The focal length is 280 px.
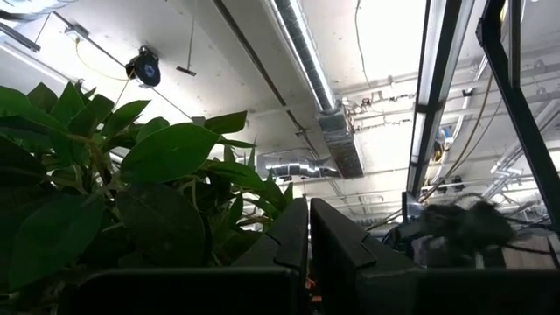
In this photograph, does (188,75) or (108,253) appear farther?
(188,75)

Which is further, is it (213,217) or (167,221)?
(213,217)

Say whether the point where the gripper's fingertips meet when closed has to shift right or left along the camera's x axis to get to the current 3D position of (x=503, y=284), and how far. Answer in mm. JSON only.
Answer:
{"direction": "right", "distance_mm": 18}

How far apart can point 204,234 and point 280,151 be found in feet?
13.149

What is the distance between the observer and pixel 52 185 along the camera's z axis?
0.135 m

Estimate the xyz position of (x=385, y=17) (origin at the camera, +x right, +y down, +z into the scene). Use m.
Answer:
(0.810, -1.123, 2.217)

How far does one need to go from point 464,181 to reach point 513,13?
14.485 feet

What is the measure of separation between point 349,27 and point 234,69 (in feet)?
3.697

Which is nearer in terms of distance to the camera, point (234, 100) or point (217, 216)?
point (217, 216)

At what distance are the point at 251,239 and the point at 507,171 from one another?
4.871 meters

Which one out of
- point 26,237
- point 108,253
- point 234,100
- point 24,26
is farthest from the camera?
point 234,100

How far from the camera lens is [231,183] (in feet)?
0.677

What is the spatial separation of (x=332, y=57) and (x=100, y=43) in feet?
6.933

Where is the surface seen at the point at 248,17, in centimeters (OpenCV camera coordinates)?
(-27.1, -114.8, 227.3)

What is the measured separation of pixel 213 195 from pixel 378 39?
8.514 feet

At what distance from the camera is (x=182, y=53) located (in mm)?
2614

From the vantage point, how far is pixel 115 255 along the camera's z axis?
0.122m

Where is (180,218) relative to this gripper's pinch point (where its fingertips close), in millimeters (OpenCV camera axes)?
(-51, 4, 4)

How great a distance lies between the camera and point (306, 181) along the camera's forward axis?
4.757m

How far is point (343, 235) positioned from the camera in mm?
73

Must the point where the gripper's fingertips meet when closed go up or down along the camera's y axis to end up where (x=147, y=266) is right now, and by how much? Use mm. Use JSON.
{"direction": "down", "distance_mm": 24}

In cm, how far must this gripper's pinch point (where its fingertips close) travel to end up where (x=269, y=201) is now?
11.2

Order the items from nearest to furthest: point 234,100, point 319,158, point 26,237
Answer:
point 26,237 → point 234,100 → point 319,158

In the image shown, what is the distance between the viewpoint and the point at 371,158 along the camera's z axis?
388.6cm

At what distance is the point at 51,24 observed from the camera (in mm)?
2340

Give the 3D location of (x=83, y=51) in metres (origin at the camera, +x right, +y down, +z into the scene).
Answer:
(-1.833, -1.007, 2.581)

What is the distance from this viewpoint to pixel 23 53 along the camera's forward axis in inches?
99.48
